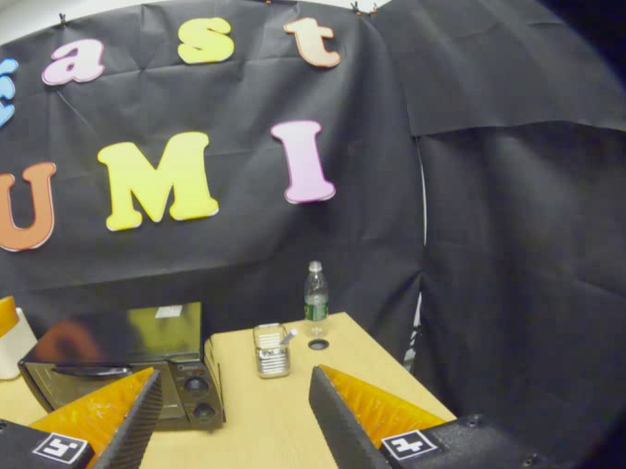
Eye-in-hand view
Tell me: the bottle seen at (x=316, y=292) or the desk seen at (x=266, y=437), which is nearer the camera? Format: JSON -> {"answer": "desk"}
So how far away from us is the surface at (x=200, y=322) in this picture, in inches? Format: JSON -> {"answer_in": 19.0}
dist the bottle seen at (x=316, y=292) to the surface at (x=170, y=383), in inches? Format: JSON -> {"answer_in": 18.2}
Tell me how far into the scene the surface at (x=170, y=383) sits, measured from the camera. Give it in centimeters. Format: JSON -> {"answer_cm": 34.7}
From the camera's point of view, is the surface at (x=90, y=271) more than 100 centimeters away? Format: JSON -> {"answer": false}
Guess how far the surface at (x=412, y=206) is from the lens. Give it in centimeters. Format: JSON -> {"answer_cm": 107.6}
